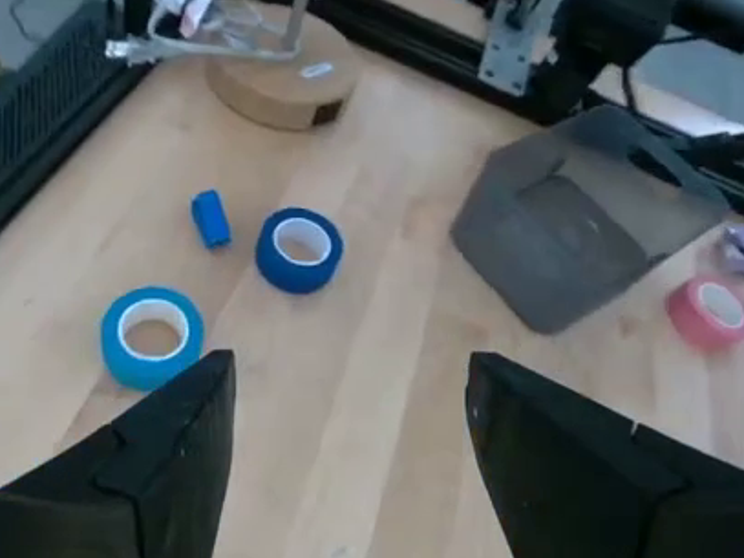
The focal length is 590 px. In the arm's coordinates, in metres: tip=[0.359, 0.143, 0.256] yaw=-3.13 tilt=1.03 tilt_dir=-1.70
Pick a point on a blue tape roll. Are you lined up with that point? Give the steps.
Blue tape roll: pixel (143, 372)
Going straight down, the gripper lands: below the image
Gap right in the image ≈ -0.048 m
Gap up in the image ≈ 0.115 m
Image right, in the arm's axes = (cos(yaw), sin(yaw)) = (cos(-3.13), sin(-3.13)) = (-1.000, -0.012)
Image up, in the arm's axes = (-sin(yaw), cos(yaw)) = (0.012, -1.000)
Move = gap right × image right + gap up × image up = -0.048 × (-1.000, -0.012) + 0.115 × (0.012, -1.000) = (0.049, -0.114) m
New position = tip + move = (0.359, 0.143) + (0.049, -0.114) = (0.408, 0.029) m
Length of the move = √(0.049² + (-0.114)²) = 0.124 m
Lined up (within 0.02 m)? 0.124 ≥ 0.02, so no
